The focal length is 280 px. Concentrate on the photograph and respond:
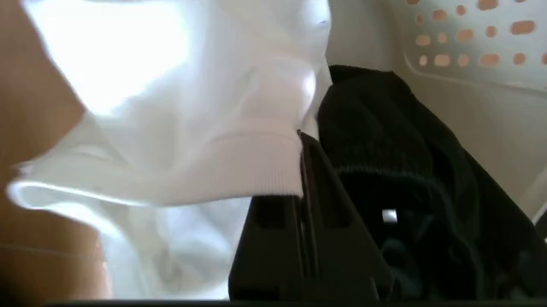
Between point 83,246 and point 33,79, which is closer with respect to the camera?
point 33,79

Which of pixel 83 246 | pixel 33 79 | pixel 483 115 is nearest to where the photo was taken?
pixel 483 115

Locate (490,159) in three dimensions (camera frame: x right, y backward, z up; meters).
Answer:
(0.255, -0.322, -0.007)

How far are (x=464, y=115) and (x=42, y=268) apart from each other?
0.718 meters

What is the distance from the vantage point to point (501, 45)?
1.132 ft

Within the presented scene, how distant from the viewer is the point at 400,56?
0.458 m

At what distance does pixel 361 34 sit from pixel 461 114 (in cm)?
19.8

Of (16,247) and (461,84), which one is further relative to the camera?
(16,247)

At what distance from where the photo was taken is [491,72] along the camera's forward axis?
35.6 cm

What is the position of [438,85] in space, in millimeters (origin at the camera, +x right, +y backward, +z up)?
(249, -414, 103)

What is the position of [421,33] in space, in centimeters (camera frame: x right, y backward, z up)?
(23.6, -43.4, 19.0)

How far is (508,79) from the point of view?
0.337 metres

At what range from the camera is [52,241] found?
47.8 centimetres

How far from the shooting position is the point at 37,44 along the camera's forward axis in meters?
0.405

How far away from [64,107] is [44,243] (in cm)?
24.1

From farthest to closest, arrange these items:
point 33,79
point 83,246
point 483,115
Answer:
point 83,246 → point 33,79 → point 483,115

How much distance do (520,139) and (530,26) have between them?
13.1cm

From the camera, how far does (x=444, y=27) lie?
15.85 inches

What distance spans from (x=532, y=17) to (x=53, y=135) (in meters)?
0.672

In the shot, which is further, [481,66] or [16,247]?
[16,247]

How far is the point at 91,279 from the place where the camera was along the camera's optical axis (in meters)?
0.508

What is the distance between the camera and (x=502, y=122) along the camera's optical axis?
330mm

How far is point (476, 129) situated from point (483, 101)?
0.041 metres
